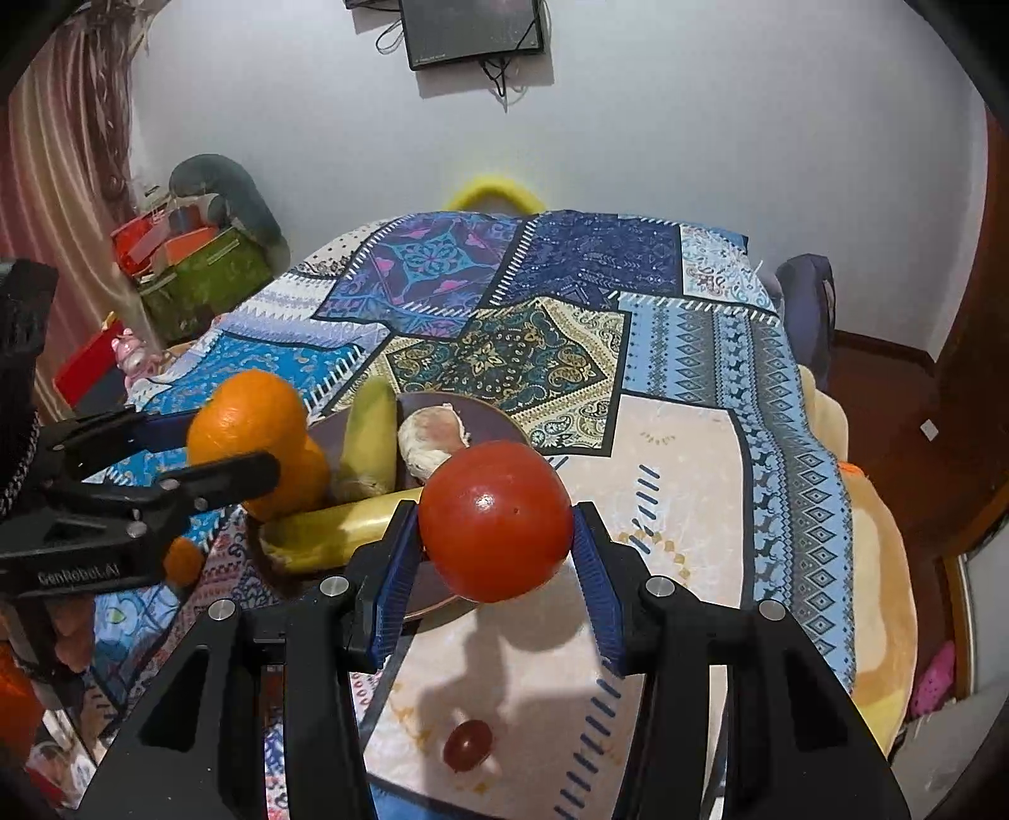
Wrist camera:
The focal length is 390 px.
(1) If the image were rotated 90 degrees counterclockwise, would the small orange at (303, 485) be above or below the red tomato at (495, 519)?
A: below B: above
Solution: A: below
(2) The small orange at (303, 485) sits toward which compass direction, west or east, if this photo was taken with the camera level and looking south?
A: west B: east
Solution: B: east
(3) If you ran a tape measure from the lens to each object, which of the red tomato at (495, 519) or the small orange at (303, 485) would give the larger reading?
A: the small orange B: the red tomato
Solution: A: the small orange
